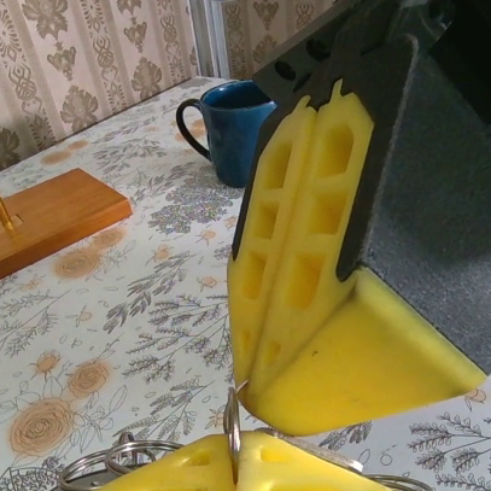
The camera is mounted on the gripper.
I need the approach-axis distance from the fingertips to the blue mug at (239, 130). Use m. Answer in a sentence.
Along the gripper's pointing direction, the blue mug at (239, 130) lies ahead of the fingertips by 0.40 meters.

